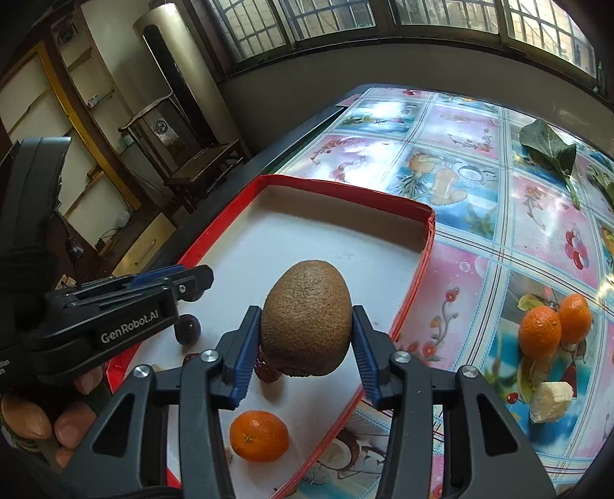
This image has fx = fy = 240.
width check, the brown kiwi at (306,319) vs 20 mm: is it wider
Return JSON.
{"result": true}
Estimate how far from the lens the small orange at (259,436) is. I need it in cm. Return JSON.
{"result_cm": 10.0}
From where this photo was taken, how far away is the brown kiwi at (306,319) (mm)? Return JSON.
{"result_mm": 95}
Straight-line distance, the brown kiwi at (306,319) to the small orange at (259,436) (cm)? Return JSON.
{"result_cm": 7.8}
